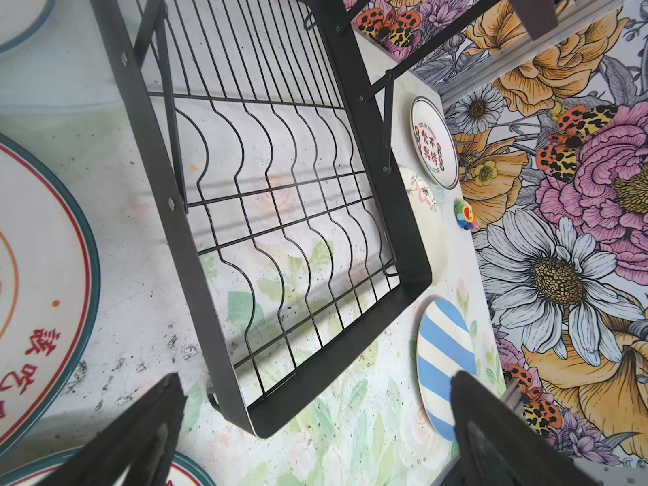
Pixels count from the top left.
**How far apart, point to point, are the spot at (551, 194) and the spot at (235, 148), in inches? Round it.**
Close to 28 inches.

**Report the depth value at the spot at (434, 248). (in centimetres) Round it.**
53 centimetres or so.

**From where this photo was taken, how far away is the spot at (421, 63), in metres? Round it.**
The depth is 0.67 metres.

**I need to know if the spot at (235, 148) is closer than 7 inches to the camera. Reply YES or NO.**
NO

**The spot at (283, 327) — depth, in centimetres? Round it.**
Maybe 27 centimetres.

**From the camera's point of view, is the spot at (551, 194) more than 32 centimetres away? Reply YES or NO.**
YES

